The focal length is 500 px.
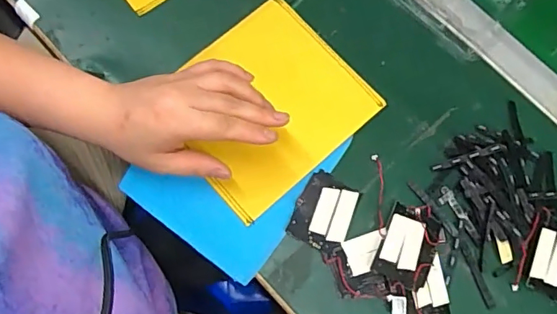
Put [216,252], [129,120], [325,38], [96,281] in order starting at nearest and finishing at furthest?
1. [96,281]
2. [129,120]
3. [216,252]
4. [325,38]

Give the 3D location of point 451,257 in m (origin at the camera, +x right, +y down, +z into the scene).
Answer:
(0.148, 0.086, 0.425)

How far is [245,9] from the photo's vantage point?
485 millimetres

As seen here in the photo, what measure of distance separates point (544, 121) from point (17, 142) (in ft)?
1.470

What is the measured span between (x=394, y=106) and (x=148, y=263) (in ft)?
0.897

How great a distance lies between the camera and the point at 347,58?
0.476m

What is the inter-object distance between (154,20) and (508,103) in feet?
1.145

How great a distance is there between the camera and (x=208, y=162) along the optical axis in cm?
39.9

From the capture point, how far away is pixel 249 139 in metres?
0.380

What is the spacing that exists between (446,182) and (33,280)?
333 millimetres

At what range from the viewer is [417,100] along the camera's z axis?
0.466 m

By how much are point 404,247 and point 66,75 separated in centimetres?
31.7

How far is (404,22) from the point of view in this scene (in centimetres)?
48.7

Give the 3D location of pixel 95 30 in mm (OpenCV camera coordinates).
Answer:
(-175, -121, 474)

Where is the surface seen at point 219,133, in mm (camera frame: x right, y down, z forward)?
(-45, -18, 376)

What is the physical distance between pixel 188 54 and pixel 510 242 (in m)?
0.332

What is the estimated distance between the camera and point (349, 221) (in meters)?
0.430

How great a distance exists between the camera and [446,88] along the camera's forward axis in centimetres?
47.3

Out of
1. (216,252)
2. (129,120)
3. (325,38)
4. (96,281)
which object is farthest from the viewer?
(325,38)

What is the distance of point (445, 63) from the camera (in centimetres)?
48.2

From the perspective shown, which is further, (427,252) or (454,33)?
(454,33)

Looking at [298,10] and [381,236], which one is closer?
[381,236]
